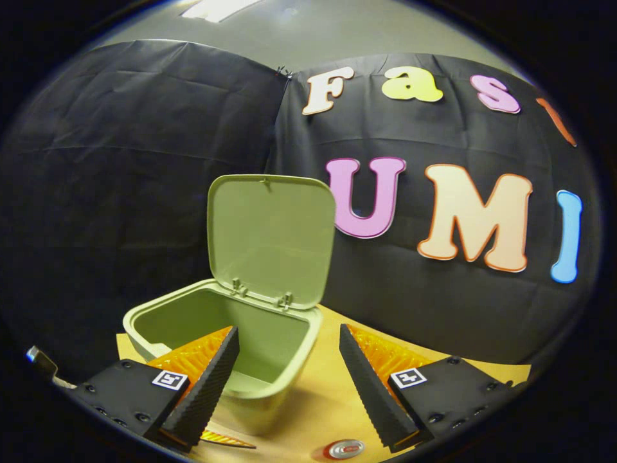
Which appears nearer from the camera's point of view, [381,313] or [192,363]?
[192,363]

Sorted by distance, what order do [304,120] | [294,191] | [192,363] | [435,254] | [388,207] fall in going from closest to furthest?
[192,363], [294,191], [435,254], [388,207], [304,120]

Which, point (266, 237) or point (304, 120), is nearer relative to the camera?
point (266, 237)

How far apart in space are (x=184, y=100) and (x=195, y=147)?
0.319 meters

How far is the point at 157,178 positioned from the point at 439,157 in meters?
1.028

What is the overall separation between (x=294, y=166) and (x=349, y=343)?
3.070 feet

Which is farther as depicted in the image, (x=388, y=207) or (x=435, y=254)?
(x=388, y=207)

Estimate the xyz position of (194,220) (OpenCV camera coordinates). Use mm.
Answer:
(-460, -55, 738)

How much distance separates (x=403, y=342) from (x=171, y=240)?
991 mm

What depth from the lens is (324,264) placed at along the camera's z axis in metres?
0.239

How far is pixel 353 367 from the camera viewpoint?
0.332ft

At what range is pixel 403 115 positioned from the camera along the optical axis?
569 mm

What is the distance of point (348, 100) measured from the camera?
0.710 metres

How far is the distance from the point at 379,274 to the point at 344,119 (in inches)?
27.86

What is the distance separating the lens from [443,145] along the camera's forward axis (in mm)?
489

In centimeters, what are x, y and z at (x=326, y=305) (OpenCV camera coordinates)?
(8.4, 35.8, 82.1)

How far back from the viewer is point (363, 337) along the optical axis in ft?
0.392

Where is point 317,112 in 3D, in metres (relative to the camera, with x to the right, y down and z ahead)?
(0.057, -0.645, 0.825)

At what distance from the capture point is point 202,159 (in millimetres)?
729

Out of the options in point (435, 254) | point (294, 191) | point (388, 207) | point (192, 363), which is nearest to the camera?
point (192, 363)

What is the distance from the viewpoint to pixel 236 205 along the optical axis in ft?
0.803

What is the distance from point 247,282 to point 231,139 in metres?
0.802

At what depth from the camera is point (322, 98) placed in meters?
0.797
